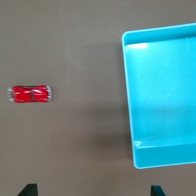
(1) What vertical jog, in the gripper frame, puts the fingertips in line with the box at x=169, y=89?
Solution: Up 100 mm.
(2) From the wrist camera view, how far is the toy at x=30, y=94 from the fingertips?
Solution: 404 mm.
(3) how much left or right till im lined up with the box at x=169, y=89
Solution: Right 182 mm.
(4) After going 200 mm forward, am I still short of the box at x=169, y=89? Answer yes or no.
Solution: Yes.
